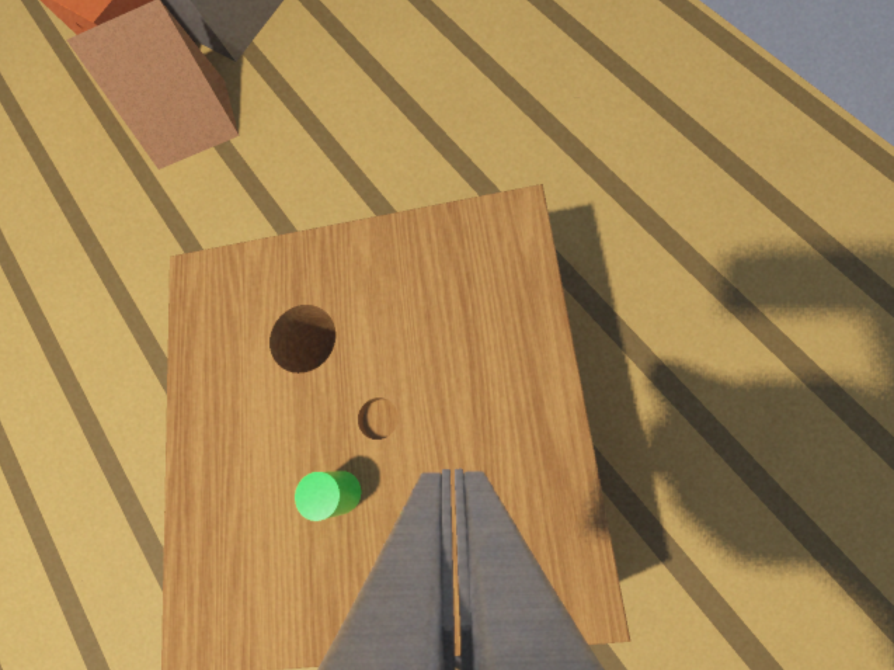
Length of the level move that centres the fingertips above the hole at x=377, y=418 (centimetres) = 5.1
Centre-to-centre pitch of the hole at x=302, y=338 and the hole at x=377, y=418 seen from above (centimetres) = 4.8
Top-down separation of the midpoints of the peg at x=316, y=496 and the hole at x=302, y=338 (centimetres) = 6.5
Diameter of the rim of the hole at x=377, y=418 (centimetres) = 1.6
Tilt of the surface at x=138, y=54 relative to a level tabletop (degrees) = 54
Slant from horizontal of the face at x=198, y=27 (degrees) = 90
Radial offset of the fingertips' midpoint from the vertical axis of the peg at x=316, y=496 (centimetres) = 6.0
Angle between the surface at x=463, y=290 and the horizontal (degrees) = 0
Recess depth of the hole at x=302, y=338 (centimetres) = 5.2
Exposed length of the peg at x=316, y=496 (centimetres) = 2.3
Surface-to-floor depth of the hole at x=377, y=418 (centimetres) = 0.6
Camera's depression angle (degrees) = 73
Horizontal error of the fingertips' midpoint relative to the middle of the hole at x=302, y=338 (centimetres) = 9.7
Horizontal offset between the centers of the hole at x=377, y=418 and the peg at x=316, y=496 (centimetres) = 3.1
